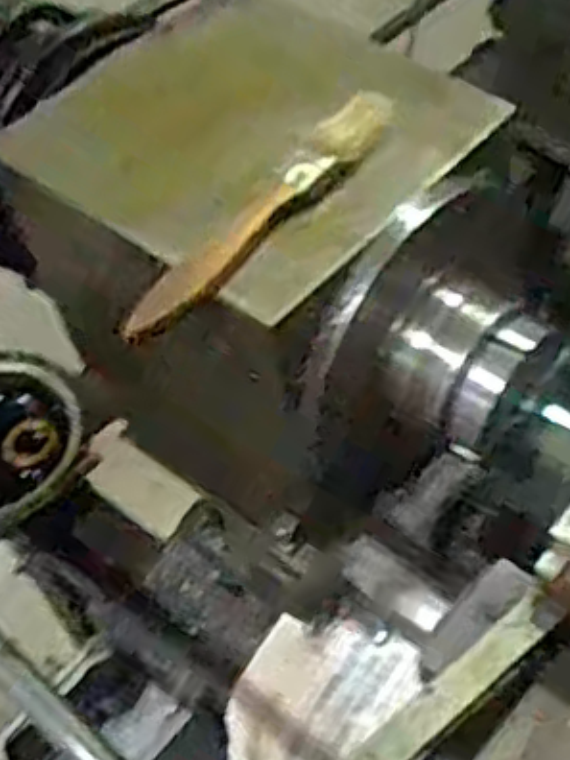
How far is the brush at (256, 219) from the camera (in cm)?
43.1
